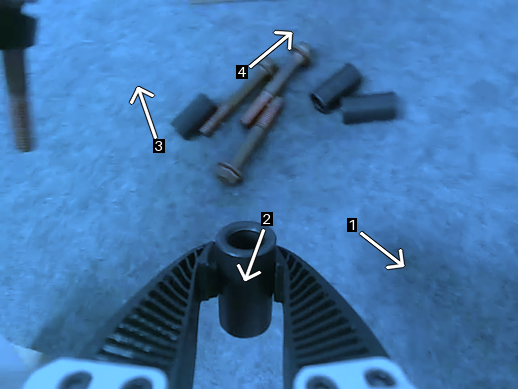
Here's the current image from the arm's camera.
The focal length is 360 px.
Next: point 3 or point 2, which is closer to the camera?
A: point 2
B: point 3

A

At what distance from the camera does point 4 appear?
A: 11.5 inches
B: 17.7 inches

A

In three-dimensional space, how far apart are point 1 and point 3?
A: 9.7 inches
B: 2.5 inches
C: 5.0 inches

A

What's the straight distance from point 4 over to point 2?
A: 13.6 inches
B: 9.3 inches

B

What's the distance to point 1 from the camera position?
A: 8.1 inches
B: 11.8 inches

A

